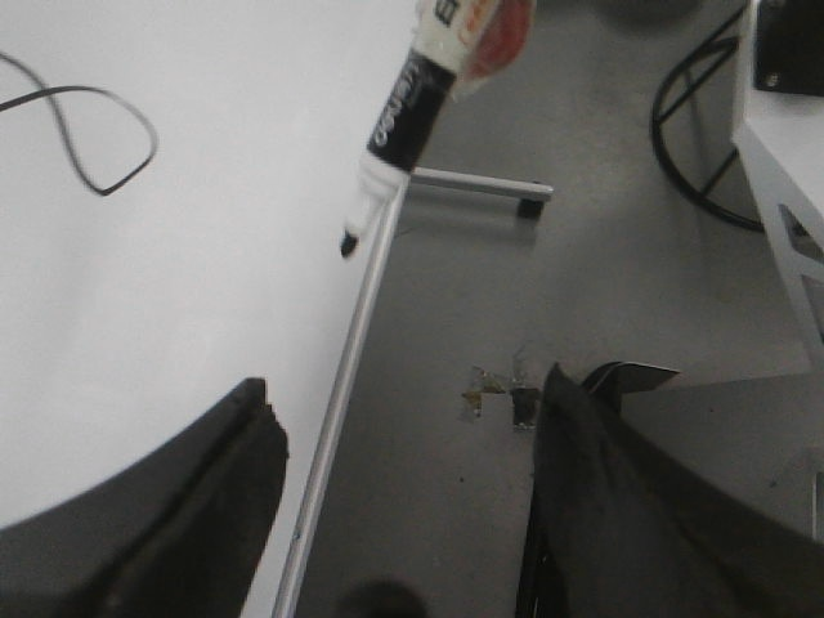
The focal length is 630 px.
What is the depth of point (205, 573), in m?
0.079
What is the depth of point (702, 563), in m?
0.066
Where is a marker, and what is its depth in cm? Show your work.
Location: (453, 25)
Edge pixels: (384, 108), (431, 133)
Apparent size = √((431 − 384)² + (133 − 108)²) = 53 px
Physical size ≈ 1.3 cm
Distance = focal length × physical size ÷ apparent size = 630 × 1.3 ÷ 53 = 15.5 cm
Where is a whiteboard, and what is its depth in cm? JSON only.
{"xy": [189, 282], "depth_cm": 36.3}
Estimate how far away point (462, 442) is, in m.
1.100
